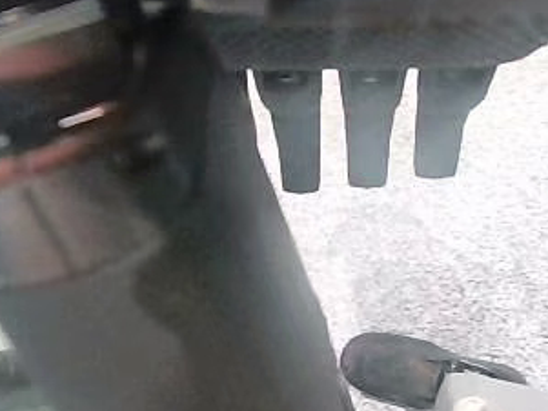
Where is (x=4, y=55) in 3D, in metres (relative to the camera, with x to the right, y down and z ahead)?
(-0.025, -0.014, 0.055)

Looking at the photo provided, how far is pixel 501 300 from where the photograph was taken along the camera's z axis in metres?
0.538

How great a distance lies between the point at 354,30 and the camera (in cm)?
6.1

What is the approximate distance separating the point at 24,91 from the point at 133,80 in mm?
10

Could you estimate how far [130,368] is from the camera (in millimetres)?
64

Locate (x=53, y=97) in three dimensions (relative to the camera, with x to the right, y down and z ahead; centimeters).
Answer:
(-2.1, -1.0, 5.5)

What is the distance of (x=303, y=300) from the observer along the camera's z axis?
0.074 meters

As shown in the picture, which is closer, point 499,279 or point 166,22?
point 166,22

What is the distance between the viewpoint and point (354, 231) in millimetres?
591

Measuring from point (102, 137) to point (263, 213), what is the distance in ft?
0.070

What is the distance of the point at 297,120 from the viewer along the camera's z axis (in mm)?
124

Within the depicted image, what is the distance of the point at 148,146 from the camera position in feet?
0.181

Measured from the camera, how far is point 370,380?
0.542 meters

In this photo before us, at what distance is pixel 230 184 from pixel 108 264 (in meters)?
0.015

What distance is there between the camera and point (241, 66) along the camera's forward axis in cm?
6.8

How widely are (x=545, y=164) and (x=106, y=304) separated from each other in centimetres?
58.1

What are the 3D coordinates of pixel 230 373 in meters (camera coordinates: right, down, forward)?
(-0.005, 0.020, 0.066)

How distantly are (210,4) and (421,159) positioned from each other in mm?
100

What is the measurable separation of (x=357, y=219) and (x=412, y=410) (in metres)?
0.207

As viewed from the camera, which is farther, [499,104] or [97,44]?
[499,104]
